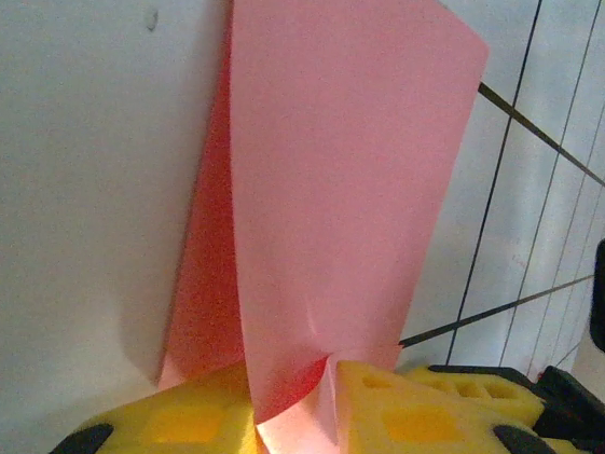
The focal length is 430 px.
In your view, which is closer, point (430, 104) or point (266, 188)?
point (266, 188)

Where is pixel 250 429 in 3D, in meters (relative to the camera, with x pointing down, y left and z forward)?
(0.031, 0.008, 0.065)

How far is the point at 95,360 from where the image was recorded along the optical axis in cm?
7.3

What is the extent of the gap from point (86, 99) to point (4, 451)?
0.06 meters

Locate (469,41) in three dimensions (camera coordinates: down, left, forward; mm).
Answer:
(-63, -57, 144)

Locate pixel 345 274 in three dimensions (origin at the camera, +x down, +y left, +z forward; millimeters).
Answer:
(13, -12, 120)

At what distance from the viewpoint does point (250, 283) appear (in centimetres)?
9.3

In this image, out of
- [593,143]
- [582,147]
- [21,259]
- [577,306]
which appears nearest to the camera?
[21,259]

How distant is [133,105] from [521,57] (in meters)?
0.17

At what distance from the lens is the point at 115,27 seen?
62 millimetres

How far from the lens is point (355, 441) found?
6.7 cm

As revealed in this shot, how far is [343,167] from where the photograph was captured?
4.25 inches

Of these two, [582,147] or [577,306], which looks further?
[577,306]

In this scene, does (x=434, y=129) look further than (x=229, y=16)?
Yes

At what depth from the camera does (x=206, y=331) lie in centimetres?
8.8

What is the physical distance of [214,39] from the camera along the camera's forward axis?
0.07 m

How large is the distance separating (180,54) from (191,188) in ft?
0.08

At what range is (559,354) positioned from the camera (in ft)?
1.54

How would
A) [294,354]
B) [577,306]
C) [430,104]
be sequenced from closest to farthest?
[294,354]
[430,104]
[577,306]

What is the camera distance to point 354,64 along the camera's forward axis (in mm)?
103

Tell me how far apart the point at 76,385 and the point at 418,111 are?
4.45 inches

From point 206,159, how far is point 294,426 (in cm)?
7.5

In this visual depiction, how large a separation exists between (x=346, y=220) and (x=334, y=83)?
3.5 centimetres
